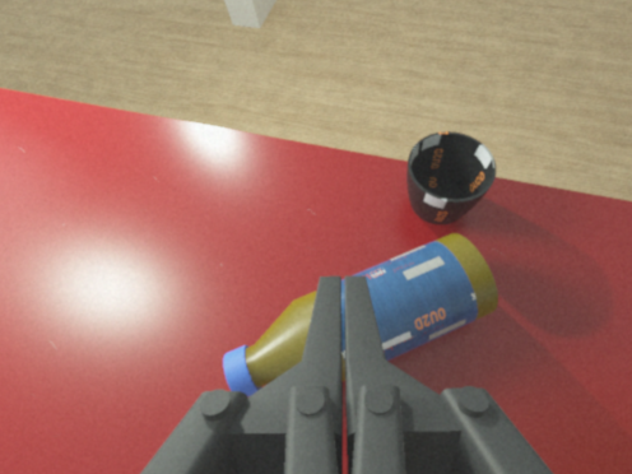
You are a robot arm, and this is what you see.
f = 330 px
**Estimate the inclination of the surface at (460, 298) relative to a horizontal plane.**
Approx. 34°

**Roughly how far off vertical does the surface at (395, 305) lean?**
Approx. 80°

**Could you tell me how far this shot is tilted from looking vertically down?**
Approx. 26°

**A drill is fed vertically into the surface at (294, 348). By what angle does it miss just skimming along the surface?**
Approx. 62°

